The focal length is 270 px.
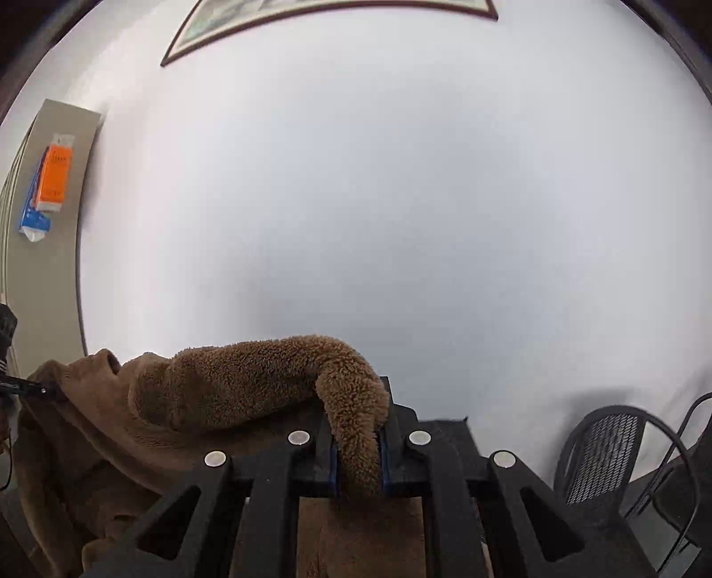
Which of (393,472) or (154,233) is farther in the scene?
(154,233)

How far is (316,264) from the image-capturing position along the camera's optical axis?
65.1 cm

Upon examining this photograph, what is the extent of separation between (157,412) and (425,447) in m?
0.139

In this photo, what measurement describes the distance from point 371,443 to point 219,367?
0.242ft

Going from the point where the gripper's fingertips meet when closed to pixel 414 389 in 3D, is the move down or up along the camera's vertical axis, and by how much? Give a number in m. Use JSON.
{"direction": "down", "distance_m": 0.174}

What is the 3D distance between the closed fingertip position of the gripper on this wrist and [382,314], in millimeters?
527

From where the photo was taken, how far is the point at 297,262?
657mm

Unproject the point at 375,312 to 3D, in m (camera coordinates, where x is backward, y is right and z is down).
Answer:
(-0.655, 0.041, 0.010)

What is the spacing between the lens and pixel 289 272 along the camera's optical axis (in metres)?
0.666

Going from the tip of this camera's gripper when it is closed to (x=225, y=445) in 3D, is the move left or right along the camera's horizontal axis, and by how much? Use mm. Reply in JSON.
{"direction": "left", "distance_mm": 66}

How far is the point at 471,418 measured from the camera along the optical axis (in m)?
0.680

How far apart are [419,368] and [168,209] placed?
899 mm

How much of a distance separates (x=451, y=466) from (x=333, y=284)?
608 mm

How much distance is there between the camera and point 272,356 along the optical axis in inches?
4.08

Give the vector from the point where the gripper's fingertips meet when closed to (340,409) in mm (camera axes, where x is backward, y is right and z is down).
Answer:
(45, -7, -4)

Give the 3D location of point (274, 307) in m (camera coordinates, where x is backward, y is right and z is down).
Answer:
(-0.689, -0.219, -0.003)

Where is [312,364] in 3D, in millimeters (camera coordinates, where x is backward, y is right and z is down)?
(-100, -17, 21)

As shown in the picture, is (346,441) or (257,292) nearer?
(346,441)

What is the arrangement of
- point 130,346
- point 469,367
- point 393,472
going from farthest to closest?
point 130,346 → point 469,367 → point 393,472

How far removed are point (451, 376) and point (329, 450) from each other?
0.652m

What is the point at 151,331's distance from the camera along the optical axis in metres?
0.781

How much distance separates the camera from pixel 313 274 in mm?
657

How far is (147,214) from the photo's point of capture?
69.1 cm

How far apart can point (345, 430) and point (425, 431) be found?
25mm

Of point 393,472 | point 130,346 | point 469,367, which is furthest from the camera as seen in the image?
point 130,346

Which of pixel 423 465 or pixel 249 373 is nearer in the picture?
pixel 423 465

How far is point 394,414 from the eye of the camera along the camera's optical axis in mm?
90
